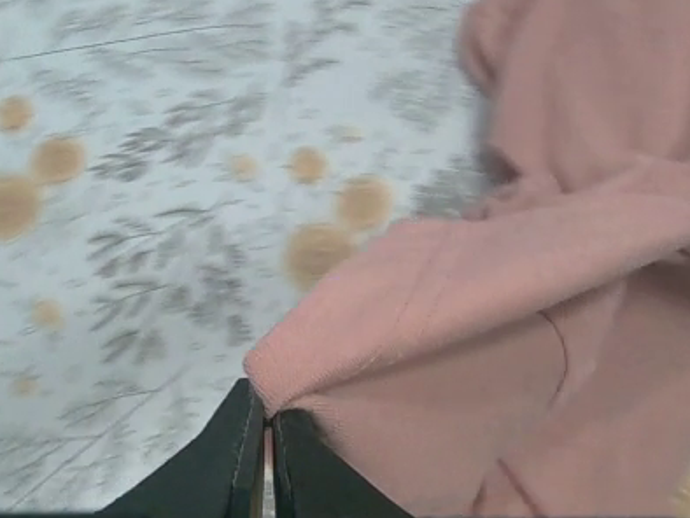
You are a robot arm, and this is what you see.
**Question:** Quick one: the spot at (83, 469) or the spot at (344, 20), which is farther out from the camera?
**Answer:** The spot at (344, 20), I'd say.

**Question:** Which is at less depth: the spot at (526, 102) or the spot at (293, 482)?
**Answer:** the spot at (293, 482)

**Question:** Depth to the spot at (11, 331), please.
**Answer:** 36.2 cm.

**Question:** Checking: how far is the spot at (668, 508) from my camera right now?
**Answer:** 37.4 cm, roughly.

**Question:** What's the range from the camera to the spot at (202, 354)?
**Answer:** Roughly 37.2 cm.

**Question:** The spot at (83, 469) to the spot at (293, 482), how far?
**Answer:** Best guess: 30.9 cm.

